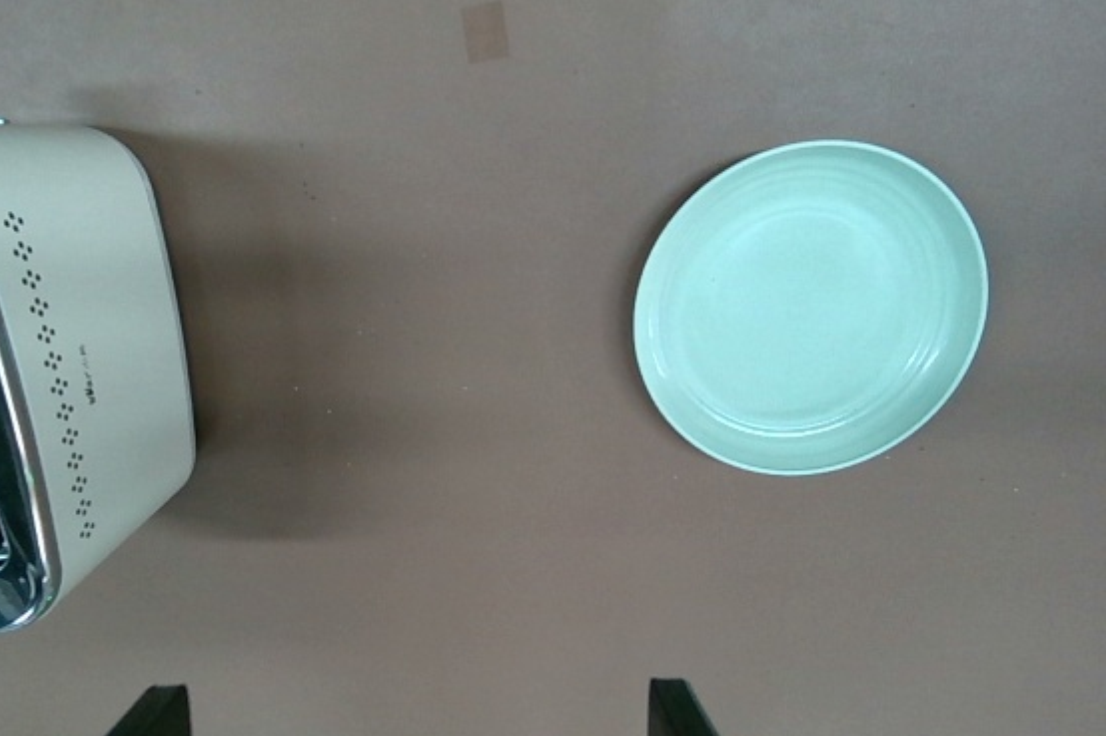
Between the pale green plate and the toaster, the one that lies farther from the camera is the pale green plate.
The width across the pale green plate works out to 197 millimetres.
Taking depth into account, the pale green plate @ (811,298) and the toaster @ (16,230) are 425 millimetres apart.
